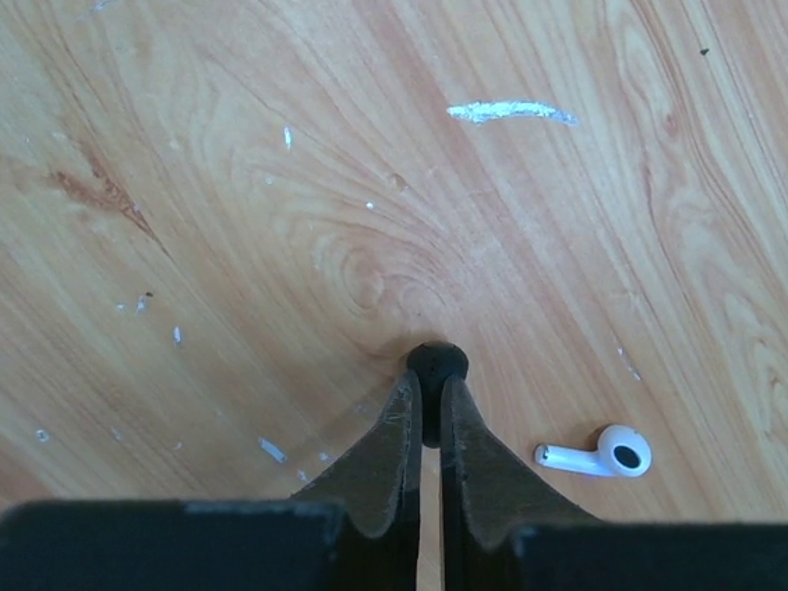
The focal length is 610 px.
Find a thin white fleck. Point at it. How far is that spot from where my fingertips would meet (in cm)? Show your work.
Where the fingertips would meet: at (433, 390), depth ≈ 14.9 cm
Thin white fleck: at (474, 112), depth ≈ 15.0 cm
Ahead = object depth - fingertip depth = 15.0 - 14.9 = 0.1 cm
Right of the fingertips ≈ 1.0 cm
Down from the fingertips ≈ -6.9 cm
Straight-line distance = sqrt(ahead^2 + right^2 + down^2) = sqrt(0.1^2 + 1.0^2 + (-6.9)^2) = 7.0 cm
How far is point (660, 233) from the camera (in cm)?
16.9
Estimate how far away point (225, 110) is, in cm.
13.8
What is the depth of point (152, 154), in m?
0.136
